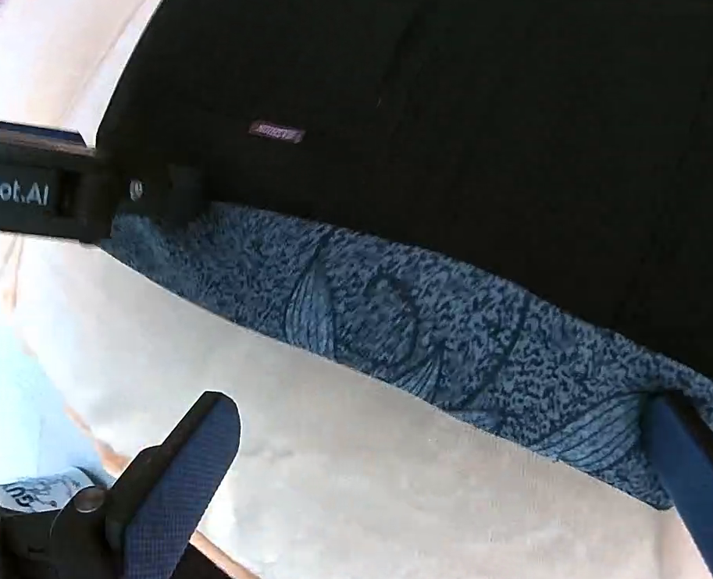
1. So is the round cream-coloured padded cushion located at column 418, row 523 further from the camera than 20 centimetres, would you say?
Nope.
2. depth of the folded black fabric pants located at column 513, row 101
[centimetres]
11.4 centimetres.
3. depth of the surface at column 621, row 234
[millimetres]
100 millimetres.
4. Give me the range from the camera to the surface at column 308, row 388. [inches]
7.2 inches.
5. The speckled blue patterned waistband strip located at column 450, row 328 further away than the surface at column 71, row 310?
Nope.
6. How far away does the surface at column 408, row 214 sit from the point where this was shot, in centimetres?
12.4 centimetres.
